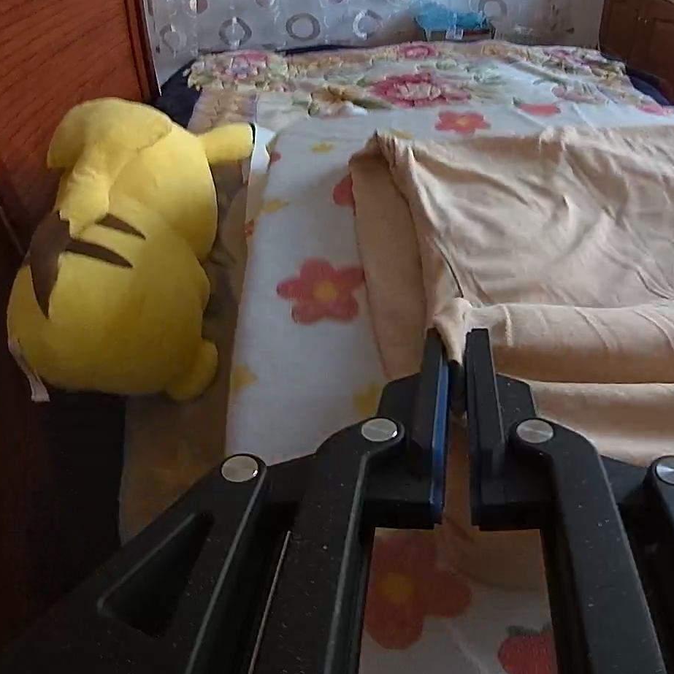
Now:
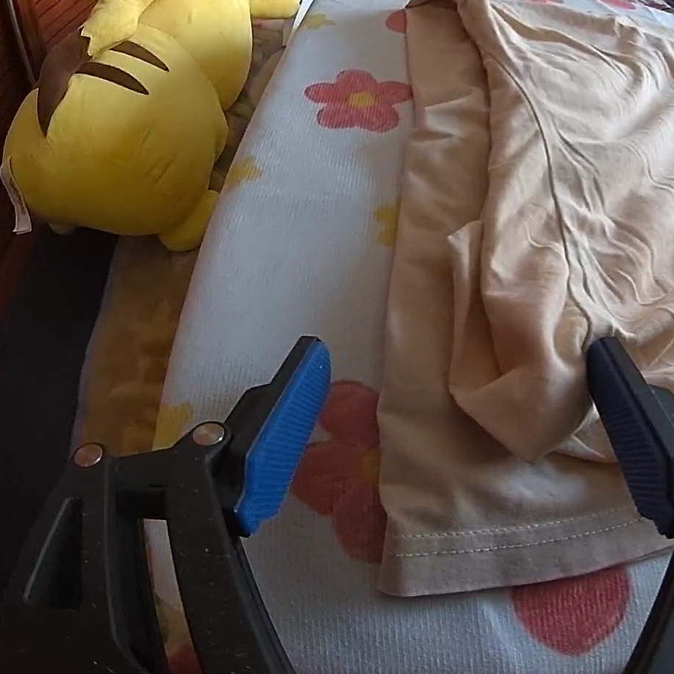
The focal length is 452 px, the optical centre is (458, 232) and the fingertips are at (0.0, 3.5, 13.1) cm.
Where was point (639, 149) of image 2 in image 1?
[558, 281]
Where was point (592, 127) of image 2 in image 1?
[512, 268]
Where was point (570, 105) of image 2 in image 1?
[489, 254]
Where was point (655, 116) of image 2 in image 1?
[576, 240]
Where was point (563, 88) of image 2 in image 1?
[481, 242]
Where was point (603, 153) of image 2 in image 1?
[521, 295]
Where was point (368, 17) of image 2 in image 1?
[317, 192]
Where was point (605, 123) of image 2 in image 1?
[526, 259]
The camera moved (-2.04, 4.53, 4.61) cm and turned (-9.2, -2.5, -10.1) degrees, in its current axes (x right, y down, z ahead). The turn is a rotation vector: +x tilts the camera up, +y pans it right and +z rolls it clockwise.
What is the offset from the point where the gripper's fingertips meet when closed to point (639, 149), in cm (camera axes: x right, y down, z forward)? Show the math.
In image 1: (558, 281)
Lens distortion: too large to triangulate
Depth by eye ≈ 20.3 cm
Right of the camera ≈ 8.7 cm
Down from the camera ≈ -4.0 cm
From the fingertips = (right, down, depth) - fingertips = (8.7, -4.0, 20.3) - (0.0, 3.5, 13.1) = (8.7, -7.5, 7.2) cm
Would the fingertips close on that exact spot? no
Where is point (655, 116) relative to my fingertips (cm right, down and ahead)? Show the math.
In image 1: (576, 240)
Lens distortion: too large to triangulate
Depth by eye ≈ 23.3 cm
Right of the camera ≈ 11.1 cm
Down from the camera ≈ -6.6 cm
From the fingertips = (right, down, depth) - fingertips = (11.1, -6.6, 23.3) - (0.0, 3.5, 13.1) = (11.1, -10.1, 10.2) cm
Would the fingertips close on that exact spot? no
